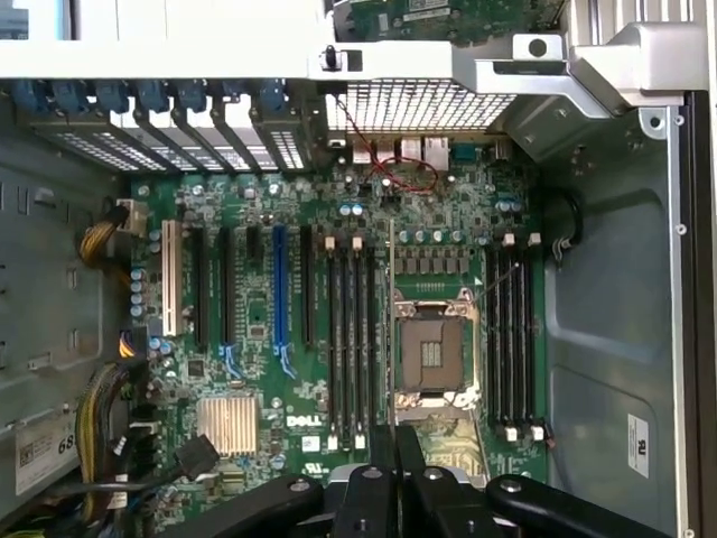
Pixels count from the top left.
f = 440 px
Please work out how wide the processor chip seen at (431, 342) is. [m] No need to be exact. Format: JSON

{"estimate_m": 0.05}

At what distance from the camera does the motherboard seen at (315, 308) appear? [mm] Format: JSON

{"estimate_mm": 344}

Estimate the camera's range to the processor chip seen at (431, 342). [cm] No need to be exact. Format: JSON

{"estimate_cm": 35}

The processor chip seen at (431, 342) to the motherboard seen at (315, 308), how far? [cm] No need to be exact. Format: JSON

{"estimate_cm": 9}

